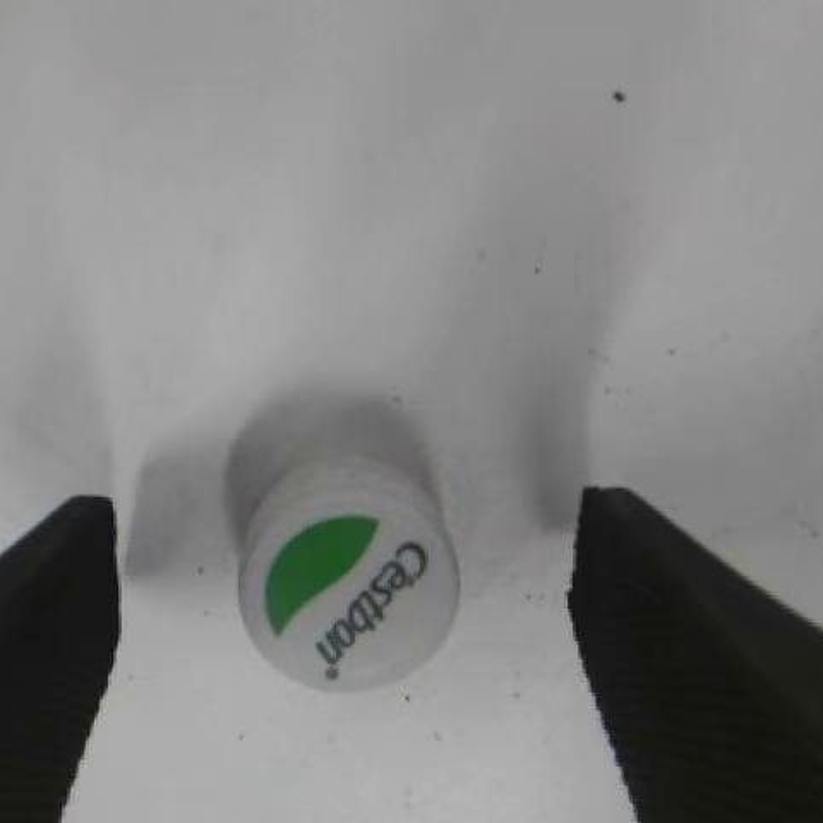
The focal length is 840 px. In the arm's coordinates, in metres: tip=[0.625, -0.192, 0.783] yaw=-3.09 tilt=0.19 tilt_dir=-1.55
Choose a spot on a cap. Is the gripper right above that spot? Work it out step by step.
Cap: at (345, 587)
Where the gripper would land: (350, 556)
Offset right in the image ~ -0.001 m
Offset up in the image ~ 0.000 m
Image right, in the arm's axes = (cos(yaw), sin(yaw)) = (cos(-3.09), sin(-3.09)) = (-0.999, -0.052)
Image up, in the arm's axes = (-sin(yaw), cos(yaw)) = (0.052, -0.999)
Move = offset right * image right + offset up * image up = -0.001 * (-0.999, -0.052) + 0.000 * (0.052, -0.999) = (0.001, 0.000) m
New position = tip + move = (0.625, -0.192) + (0.001, 0.000) = (0.626, -0.192) m
Distance to move = sqrt(0.001**2 + 0.000**2) = 0.001 m
Lined up (within 0.02 m)? 0.001 < 0.02, so yes
